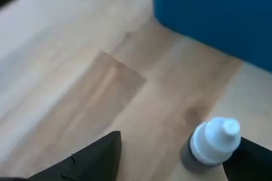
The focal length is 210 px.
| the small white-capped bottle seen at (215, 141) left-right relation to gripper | Right. |
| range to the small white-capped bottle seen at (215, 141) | 9 centimetres. |
